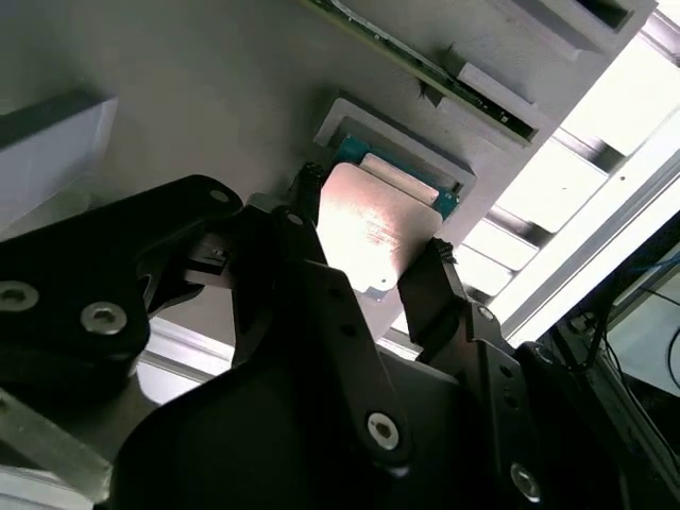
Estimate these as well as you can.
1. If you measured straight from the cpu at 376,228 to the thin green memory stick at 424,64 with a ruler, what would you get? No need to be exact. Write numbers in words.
Five centimetres.
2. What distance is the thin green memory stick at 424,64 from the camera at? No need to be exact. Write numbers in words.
Thirteen centimetres.
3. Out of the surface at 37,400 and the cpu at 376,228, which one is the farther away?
The cpu at 376,228.
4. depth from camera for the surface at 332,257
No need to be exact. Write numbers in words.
Fifteen centimetres.
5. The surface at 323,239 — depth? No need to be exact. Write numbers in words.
Fifteen centimetres.
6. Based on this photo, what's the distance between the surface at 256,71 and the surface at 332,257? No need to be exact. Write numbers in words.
Seven centimetres.
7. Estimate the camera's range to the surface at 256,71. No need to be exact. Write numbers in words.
Fourteen centimetres.
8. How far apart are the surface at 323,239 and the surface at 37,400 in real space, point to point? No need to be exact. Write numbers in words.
Ten centimetres.
